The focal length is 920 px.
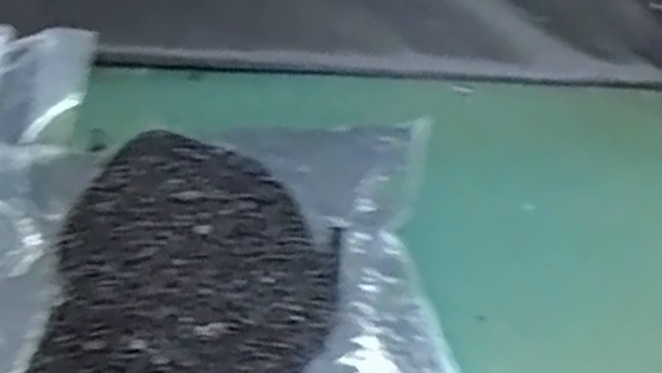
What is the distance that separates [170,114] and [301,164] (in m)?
0.113

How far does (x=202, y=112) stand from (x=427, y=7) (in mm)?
170

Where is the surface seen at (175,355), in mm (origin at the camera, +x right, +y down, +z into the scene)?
(-88, 96, 523)

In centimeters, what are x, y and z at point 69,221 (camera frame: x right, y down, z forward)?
(-15.8, 2.2, 56.8)

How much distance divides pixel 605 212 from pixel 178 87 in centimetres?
29.8

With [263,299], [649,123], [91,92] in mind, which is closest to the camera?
[263,299]

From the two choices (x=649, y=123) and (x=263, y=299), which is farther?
(x=649, y=123)

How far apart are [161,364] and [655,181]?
0.316 m

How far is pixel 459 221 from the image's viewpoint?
1.803 feet

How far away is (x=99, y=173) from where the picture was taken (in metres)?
0.585

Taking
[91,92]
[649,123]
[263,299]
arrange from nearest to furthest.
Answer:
[263,299]
[649,123]
[91,92]

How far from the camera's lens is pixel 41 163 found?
58.6 centimetres

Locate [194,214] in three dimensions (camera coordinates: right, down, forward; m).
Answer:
(-0.081, 0.017, 0.555)

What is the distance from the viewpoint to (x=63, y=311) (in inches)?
21.19

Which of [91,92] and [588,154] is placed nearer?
[588,154]

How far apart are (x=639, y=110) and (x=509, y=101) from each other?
84 mm

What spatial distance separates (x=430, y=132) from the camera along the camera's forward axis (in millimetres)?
591

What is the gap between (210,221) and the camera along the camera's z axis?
55.0cm

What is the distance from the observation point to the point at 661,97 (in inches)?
23.11

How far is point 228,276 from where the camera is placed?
53.1 cm

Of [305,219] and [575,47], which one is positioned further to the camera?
[575,47]

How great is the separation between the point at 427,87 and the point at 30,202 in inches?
10.28

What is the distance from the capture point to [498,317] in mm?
527
